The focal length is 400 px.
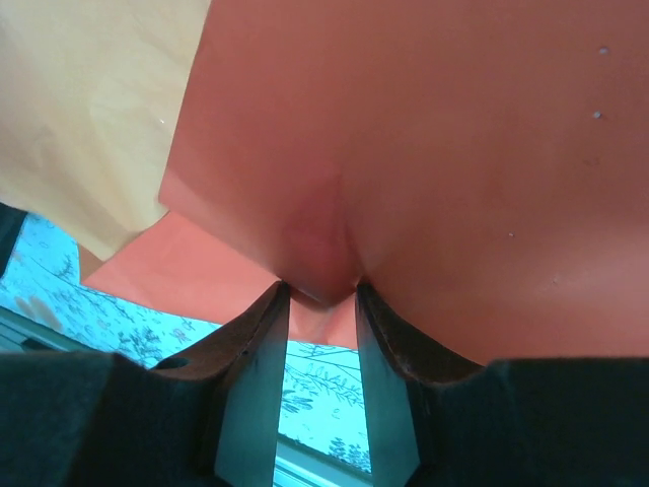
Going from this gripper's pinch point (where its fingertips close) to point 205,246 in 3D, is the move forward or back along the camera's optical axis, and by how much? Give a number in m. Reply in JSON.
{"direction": "forward", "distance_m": 0.025}

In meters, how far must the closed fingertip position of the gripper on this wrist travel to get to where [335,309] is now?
0.014

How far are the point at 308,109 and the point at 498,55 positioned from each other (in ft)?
0.172

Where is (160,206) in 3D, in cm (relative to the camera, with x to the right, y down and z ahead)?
(-7.1, -1.5, 17.1)

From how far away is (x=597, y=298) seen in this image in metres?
0.107

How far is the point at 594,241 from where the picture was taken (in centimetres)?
10.0

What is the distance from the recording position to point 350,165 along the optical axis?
0.399 ft

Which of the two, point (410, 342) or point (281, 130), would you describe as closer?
point (410, 342)

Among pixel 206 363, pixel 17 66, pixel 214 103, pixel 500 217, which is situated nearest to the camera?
pixel 206 363

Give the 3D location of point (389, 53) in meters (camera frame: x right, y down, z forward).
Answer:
(0.016, -0.047, 0.099)

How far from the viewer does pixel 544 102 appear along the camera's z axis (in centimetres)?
9.1

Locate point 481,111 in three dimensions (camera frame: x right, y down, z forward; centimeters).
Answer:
(3.8, -3.2, 9.8)

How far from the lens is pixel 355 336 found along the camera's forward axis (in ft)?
0.539

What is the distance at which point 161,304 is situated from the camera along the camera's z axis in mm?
200

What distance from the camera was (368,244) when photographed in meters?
0.134

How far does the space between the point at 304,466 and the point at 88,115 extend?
0.774ft

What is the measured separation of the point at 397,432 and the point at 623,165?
0.257 ft

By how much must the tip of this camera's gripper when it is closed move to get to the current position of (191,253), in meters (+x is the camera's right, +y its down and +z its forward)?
(-0.059, -0.014, 0.029)

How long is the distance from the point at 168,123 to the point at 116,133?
0.032 meters

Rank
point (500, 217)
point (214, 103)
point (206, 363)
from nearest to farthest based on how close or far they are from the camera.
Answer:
point (206, 363) → point (500, 217) → point (214, 103)

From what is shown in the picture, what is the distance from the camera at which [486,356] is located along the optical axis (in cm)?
13.6

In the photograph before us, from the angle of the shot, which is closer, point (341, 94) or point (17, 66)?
point (341, 94)

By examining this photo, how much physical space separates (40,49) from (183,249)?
9.7cm

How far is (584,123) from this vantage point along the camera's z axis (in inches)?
3.52

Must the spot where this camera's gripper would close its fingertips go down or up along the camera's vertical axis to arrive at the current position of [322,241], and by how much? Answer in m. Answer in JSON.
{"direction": "up", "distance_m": 0.019}

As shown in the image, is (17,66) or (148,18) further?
(17,66)

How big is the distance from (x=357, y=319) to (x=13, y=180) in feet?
0.671
